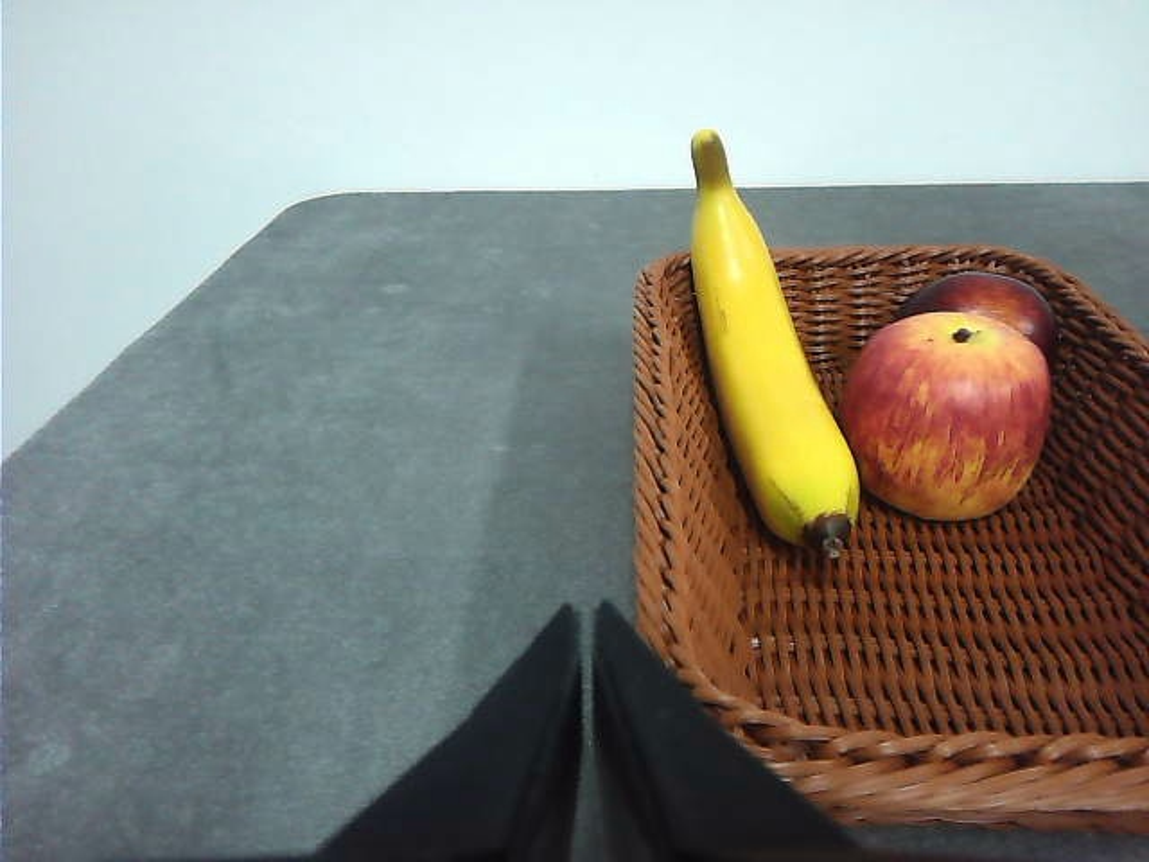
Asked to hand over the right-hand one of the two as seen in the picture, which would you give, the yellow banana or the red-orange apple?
the red-orange apple
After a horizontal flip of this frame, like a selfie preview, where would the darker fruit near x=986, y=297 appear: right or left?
left
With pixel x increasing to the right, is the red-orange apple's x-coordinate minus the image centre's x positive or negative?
positive
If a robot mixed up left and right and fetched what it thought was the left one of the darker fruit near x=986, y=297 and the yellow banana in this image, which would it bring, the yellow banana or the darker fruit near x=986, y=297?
the darker fruit
